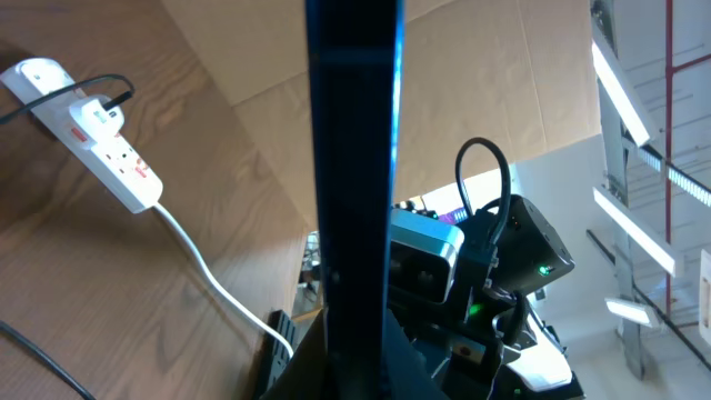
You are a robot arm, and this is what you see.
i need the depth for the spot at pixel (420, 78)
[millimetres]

799 mm

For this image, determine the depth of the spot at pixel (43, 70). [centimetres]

40.7 cm

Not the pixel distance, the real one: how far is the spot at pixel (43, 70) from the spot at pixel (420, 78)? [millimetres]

644 mm

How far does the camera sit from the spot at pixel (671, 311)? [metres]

4.138 m

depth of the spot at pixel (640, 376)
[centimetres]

442.1 cm

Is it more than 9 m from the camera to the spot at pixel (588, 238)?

No

